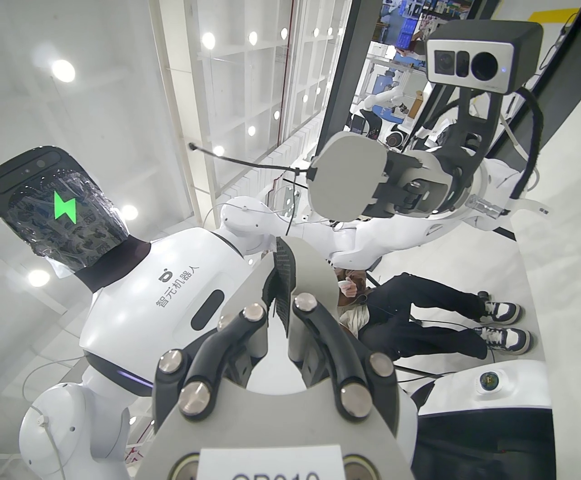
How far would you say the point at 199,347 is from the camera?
7.8 centimetres

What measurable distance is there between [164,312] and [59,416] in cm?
17.8

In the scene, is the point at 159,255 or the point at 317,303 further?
the point at 159,255

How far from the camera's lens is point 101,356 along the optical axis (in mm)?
275

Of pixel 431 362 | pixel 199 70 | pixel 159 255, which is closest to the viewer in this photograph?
pixel 159 255

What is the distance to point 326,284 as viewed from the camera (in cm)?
9.3

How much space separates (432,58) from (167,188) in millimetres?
3809

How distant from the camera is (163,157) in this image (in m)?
3.08

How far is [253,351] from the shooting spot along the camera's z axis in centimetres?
8.0

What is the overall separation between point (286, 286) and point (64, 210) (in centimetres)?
42.8

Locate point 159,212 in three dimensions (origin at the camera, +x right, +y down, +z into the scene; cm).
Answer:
(-200.5, -37.3, 342.4)

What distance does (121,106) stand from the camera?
7.809 ft

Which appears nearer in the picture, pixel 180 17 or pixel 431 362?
pixel 431 362

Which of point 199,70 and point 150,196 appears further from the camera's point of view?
point 150,196

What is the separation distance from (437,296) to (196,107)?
3.17 m

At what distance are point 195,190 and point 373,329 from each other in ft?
10.88

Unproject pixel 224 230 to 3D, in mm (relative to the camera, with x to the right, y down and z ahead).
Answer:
(-135, -11, 482)

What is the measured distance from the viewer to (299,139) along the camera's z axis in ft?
17.36

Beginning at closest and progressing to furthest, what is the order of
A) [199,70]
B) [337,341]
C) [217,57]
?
[337,341], [199,70], [217,57]

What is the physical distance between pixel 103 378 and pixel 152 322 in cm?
11.8

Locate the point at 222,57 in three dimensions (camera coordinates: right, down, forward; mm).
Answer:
(-925, -2594, 3042)

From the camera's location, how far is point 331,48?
4633 millimetres

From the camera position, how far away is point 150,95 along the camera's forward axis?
257.4cm
